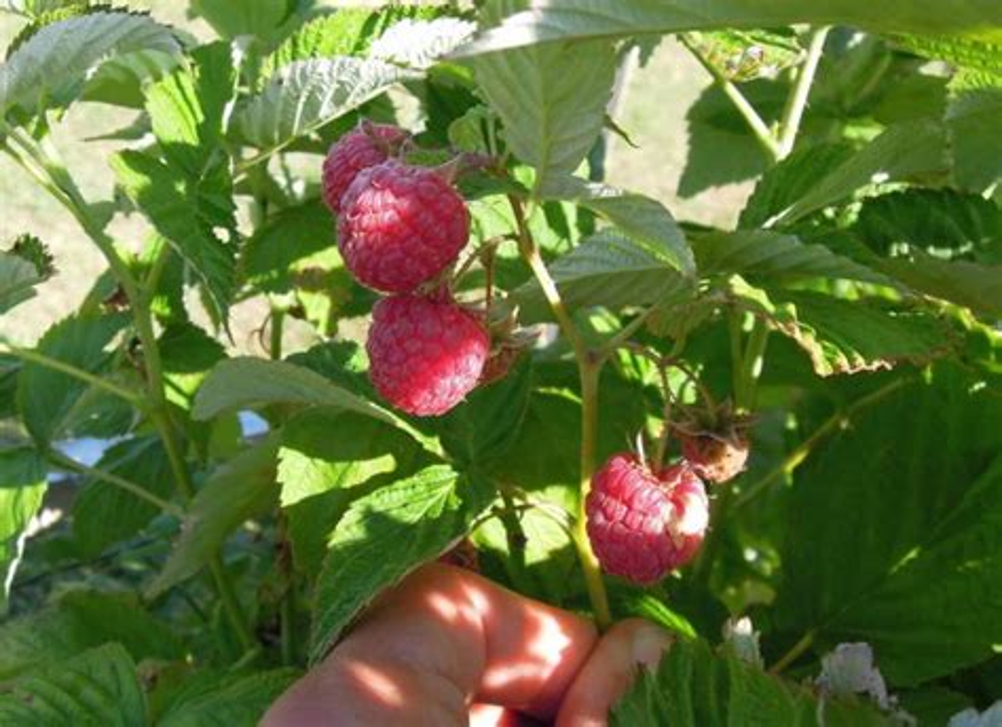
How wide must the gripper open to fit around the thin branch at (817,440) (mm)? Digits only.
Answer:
2
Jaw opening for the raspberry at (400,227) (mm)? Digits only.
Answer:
20
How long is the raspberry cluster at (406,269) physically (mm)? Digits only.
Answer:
46
